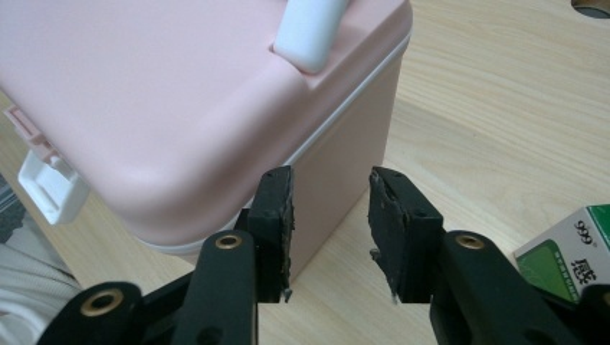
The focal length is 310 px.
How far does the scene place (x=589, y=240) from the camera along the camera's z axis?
0.467 ft

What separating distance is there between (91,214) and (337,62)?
0.256 metres

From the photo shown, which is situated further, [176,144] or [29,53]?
[29,53]

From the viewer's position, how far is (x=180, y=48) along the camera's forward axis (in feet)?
0.376

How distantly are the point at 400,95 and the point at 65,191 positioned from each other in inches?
10.34

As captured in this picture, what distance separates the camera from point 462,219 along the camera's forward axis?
0.734 feet

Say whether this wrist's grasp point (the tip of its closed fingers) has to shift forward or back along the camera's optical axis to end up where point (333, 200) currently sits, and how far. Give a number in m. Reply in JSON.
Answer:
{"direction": "forward", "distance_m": 0.075}

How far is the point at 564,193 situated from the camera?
0.735 feet

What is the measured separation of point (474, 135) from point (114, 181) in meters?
0.260

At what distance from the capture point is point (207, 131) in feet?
0.313

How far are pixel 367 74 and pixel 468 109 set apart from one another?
18.3 centimetres

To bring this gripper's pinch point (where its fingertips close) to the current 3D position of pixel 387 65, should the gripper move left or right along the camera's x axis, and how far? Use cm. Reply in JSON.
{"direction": "right", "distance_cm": 2.7}

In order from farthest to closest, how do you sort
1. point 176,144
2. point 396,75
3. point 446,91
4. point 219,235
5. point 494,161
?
point 446,91 → point 494,161 → point 396,75 → point 176,144 → point 219,235

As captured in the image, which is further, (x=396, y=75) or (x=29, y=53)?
(x=396, y=75)

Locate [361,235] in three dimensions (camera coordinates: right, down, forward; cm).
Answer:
(4.2, 4.6, 22.7)

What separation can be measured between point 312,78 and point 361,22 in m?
0.036

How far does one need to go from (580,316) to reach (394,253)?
3.7cm

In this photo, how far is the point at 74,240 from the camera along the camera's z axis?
0.833ft

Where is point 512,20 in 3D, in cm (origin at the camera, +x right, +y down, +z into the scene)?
(21.9, -15.9, 32.6)

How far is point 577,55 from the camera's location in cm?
29.0

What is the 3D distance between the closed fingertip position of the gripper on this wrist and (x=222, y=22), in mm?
76

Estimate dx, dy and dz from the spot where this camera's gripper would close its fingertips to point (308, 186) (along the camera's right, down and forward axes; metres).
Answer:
(-0.007, 0.000, 0.025)

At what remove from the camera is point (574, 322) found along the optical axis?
0.061 m

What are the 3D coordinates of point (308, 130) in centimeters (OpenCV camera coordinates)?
(0.1, -1.4, 10.7)

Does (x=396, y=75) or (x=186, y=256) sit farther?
(x=396, y=75)

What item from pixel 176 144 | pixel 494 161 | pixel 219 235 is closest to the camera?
pixel 219 235

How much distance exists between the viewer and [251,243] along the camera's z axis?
6.8cm
